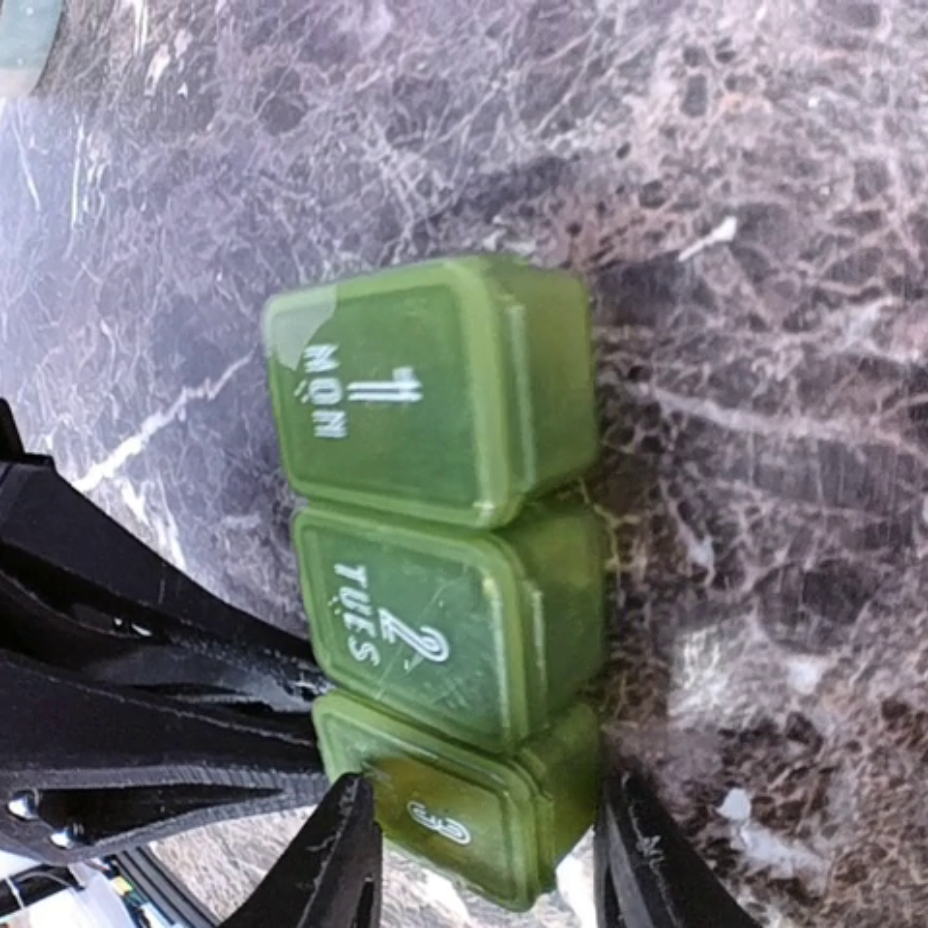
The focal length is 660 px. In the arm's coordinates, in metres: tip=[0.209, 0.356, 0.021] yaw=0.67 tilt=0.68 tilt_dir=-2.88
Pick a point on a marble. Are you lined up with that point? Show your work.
Marble: pixel (838, 221)
Where the gripper would land if lowered straight down: (488, 801)
Error right in the picture ≈ 0.039 m
Error up in the picture ≈ 0.084 m
Picture right, in the arm's axes = (cos(yaw), sin(yaw)) = (cos(0.67), sin(0.67)) = (0.784, 0.621)
Picture up, in the arm's axes = (-sin(yaw), cos(yaw)) = (-0.621, 0.784)
Move = error right × picture right + error up × picture up = 0.039 × (0.784, 0.621) + 0.084 × (-0.621, 0.784) = (-0.022, 0.090) m
Goal = tip + move = (0.209, 0.356) + (-0.022, 0.090) = (0.187, 0.446) m
Length of the move = √((-0.022)² + 0.090²) = 0.093 m
Lined up (within 0.02 m)? 0.093 ≥ 0.02, so no
